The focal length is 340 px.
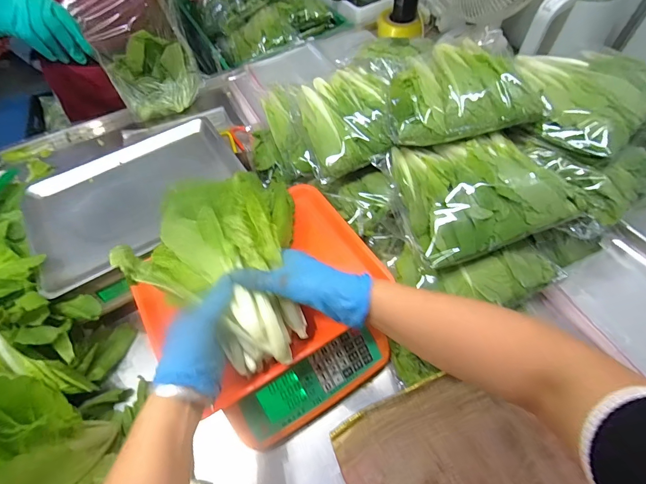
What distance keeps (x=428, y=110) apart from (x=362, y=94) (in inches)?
4.39

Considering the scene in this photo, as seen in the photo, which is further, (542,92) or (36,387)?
(542,92)

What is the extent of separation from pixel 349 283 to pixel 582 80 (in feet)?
1.548

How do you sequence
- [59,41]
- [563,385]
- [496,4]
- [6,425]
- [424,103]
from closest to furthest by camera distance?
1. [563,385]
2. [6,425]
3. [424,103]
4. [59,41]
5. [496,4]

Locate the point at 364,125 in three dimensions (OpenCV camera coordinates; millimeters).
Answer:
(64, -181, 527)

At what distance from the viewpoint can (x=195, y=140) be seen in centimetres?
63.7

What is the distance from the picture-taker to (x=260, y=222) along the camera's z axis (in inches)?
14.94

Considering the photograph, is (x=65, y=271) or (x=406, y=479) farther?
(x=65, y=271)

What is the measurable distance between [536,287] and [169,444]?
0.447 metres

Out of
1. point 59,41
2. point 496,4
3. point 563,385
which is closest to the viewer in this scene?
point 563,385

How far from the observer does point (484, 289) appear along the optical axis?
44.4 cm

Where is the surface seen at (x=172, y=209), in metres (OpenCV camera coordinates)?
(-0.191, -0.042, 0.428)

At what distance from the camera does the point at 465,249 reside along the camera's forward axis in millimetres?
433

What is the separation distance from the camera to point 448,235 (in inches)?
17.28

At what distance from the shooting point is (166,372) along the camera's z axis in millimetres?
297

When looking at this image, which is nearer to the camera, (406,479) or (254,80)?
(406,479)

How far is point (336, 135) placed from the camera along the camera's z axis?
0.530 meters

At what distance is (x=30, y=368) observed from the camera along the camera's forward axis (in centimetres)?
42.1

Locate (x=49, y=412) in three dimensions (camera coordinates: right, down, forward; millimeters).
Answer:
(-301, 187, 369)

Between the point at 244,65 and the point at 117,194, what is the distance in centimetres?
51.8

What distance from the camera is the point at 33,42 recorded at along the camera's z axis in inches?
21.03

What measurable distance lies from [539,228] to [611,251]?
24.5cm

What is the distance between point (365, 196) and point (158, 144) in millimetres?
404
